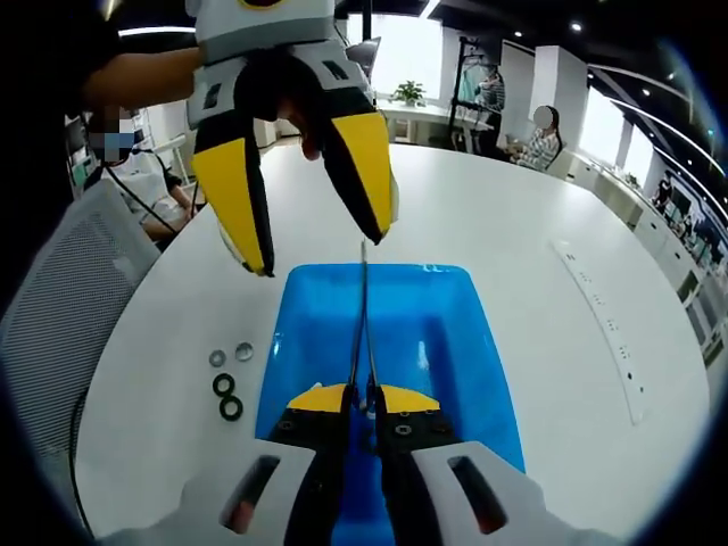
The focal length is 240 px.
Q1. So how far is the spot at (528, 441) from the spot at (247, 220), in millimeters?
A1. 210 mm

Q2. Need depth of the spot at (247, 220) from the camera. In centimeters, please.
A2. 6.7 cm

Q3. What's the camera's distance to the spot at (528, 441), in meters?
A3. 0.112 m

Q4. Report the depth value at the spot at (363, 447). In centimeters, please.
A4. 11.9 cm

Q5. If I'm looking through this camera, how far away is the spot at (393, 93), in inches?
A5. 93.9 in

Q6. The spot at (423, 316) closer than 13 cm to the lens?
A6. No

